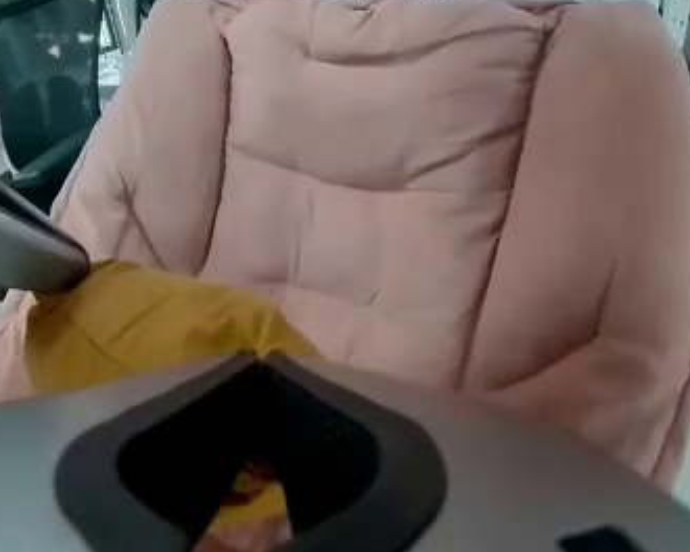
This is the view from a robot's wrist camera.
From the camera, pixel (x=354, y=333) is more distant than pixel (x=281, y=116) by 69 mm.
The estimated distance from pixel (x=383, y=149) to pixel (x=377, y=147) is 7 mm.
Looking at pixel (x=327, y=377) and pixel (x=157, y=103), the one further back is pixel (x=157, y=103).
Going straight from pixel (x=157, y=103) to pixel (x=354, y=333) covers 368 mm.
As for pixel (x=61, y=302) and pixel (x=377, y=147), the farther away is pixel (x=377, y=147).
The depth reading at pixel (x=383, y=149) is 323 mm.
